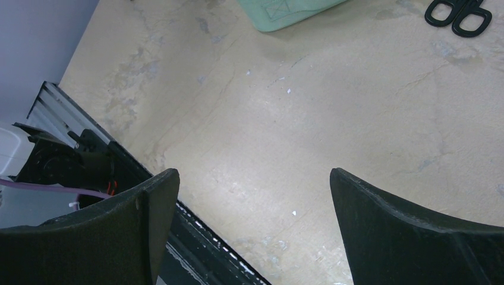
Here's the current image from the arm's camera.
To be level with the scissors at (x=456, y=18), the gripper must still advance 21.1 cm.
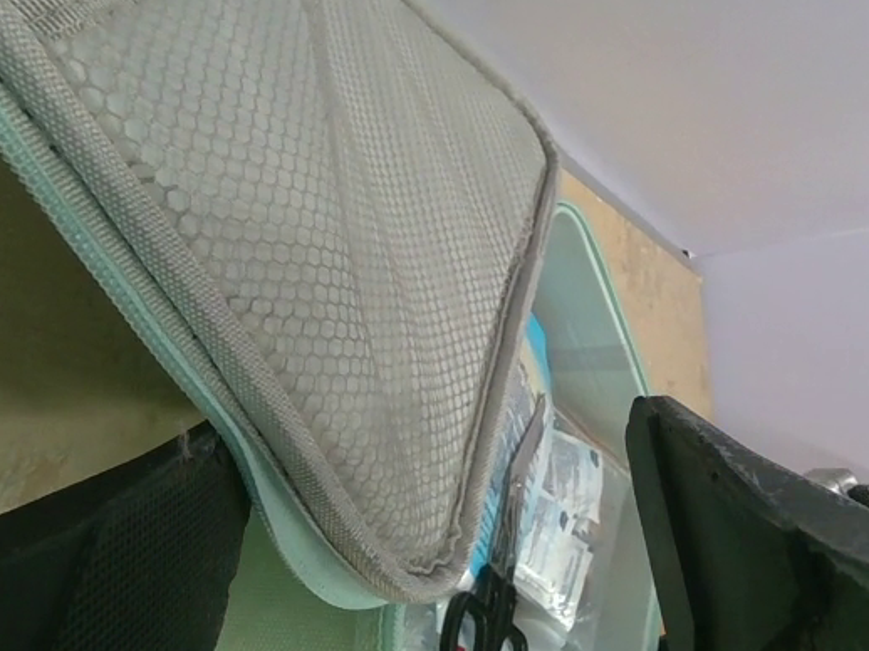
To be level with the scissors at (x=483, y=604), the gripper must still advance 2.0 cm.
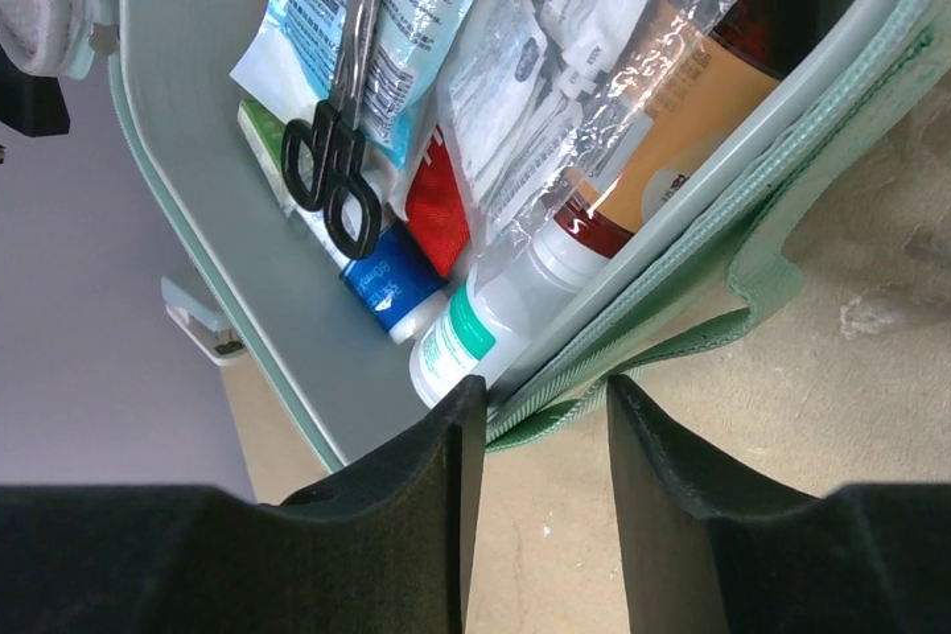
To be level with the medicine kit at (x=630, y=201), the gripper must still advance 3.0 cm.
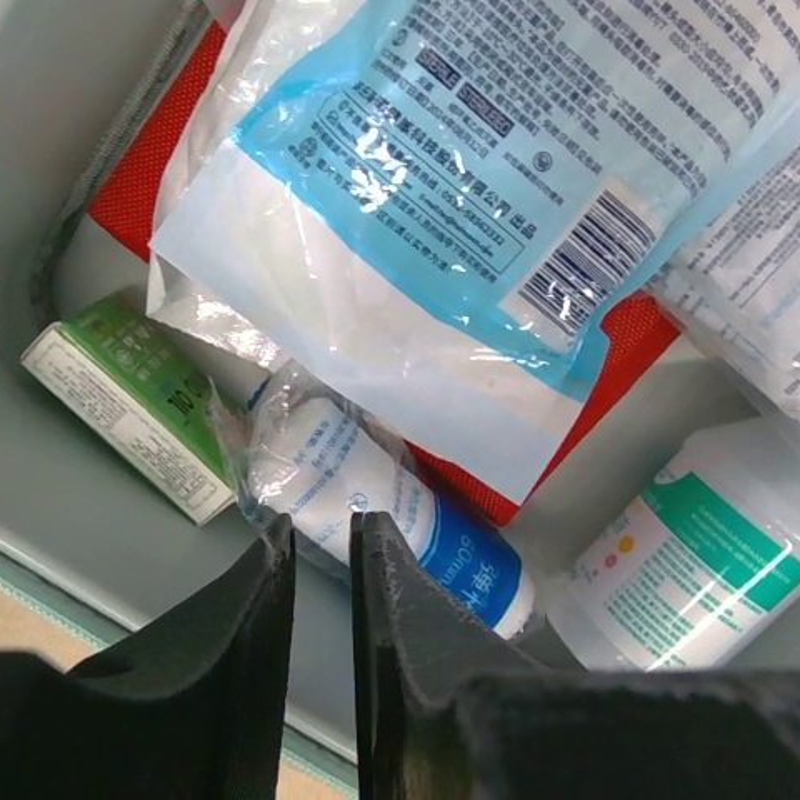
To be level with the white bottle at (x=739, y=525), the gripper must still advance 1.0 cm.
